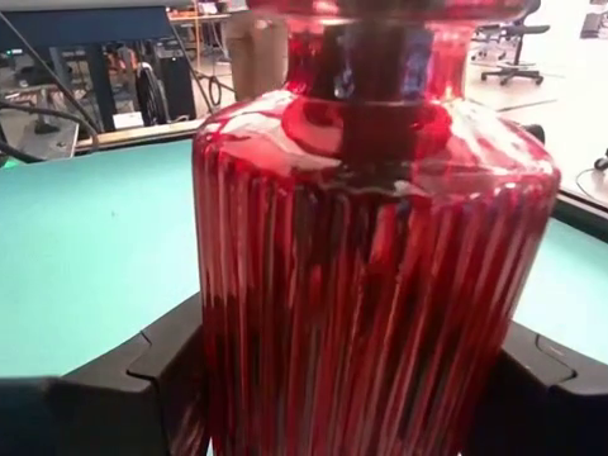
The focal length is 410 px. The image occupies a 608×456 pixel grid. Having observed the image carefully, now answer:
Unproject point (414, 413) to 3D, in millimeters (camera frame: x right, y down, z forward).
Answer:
(17, 29, 65)

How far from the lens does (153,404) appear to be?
60mm

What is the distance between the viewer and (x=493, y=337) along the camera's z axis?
6.4 centimetres

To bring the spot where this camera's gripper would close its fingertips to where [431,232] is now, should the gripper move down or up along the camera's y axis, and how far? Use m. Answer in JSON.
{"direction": "up", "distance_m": 0.019}

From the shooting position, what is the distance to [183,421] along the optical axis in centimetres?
7.3

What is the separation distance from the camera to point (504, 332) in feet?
0.224

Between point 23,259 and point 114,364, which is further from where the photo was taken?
point 23,259

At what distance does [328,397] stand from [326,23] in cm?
5.3

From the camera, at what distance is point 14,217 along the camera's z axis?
272 millimetres

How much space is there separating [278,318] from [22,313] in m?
0.196

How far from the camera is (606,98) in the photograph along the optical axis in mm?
3389

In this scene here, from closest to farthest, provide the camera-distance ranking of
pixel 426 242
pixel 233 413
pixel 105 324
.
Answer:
pixel 426 242 < pixel 233 413 < pixel 105 324

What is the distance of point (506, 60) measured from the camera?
163.19 inches

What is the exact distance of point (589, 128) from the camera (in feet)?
9.664

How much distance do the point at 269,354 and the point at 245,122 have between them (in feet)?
0.116

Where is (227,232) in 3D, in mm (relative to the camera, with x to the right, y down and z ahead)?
(-11, 1, 59)

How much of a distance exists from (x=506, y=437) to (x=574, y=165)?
3.026 m

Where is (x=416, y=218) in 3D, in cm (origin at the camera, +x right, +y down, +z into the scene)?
(1.3, -0.1, 5.0)

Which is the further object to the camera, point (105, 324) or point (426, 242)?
point (105, 324)

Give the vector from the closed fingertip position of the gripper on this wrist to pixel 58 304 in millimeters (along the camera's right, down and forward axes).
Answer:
(-131, 20, 93)

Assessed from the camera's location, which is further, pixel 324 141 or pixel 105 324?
pixel 105 324

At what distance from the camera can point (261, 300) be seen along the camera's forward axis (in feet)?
0.195

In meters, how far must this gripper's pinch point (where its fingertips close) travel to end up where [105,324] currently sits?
0.133

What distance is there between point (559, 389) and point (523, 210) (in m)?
0.027

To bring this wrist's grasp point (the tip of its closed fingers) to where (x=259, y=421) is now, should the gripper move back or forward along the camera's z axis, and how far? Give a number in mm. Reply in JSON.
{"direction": "back", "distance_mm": 39}

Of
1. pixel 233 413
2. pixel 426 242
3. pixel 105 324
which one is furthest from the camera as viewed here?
pixel 105 324
